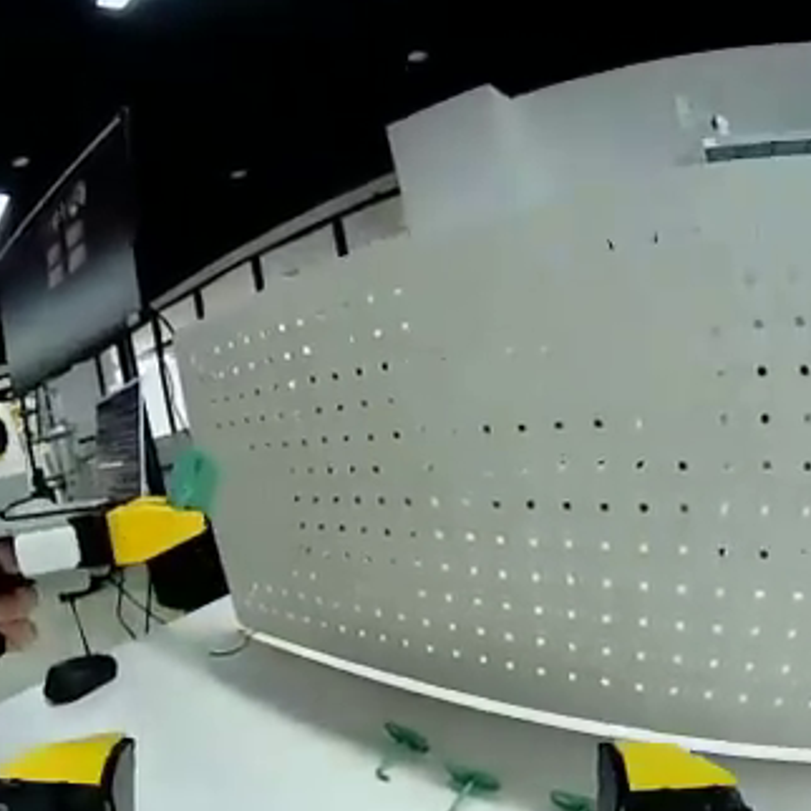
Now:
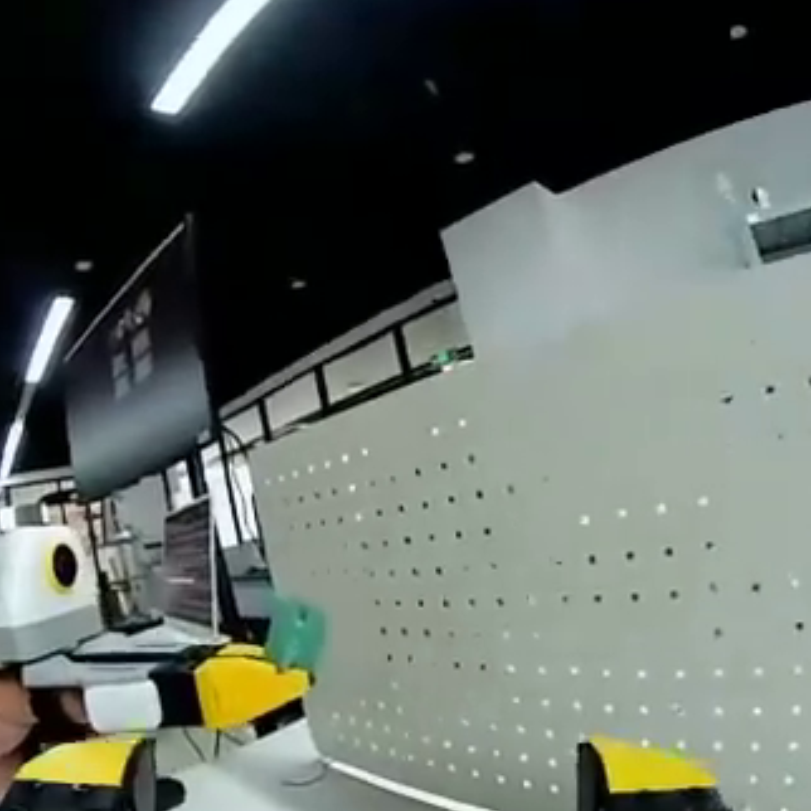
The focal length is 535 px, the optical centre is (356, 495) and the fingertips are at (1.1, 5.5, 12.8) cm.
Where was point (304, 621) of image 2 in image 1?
[199, 468]
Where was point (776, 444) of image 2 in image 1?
[707, 333]
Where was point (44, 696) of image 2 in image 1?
out of view
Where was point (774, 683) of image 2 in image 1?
[684, 564]
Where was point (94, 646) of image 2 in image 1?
[24, 508]
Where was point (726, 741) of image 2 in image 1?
[624, 615]
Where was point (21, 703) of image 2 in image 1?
out of view
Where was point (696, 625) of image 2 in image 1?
[607, 498]
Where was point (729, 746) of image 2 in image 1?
[625, 621]
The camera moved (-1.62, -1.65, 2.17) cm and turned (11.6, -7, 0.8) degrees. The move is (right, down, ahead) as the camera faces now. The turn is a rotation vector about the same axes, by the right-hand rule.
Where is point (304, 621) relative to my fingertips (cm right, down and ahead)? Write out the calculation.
Same point in image 1: (199, 468)
Lens distortion: too large to triangulate
Depth by eye ≈ 22.5 cm
Right of the camera = (x - centre x) · depth / focal length = (304 - 356) · 22.5 / 535 = -2.2 cm
Down from the camera = (y - centre y) · depth / focal length = (621 - 495) · 22.5 / 535 = 5.3 cm
Offset = (right, down, depth) - fingertips = (-2.2, 5.3, 22.5) - (1.1, 5.5, 12.8) = (-3.3, -0.2, 9.7) cm
Would closing now pinch that exact spot? no
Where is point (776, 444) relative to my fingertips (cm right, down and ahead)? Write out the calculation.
Same point in image 1: (707, 333)
Lens distortion: too large to triangulate
Depth by eye ≈ 21.4 cm
Right of the camera ≈ 21.9 cm
Down from the camera ≈ -2.7 cm
Offset = (right, down, depth) - fingertips = (21.9, -2.7, 21.4) - (1.1, 5.5, 12.8) = (20.8, -8.2, 8.6) cm
Would closing now pinch that exact spot? no
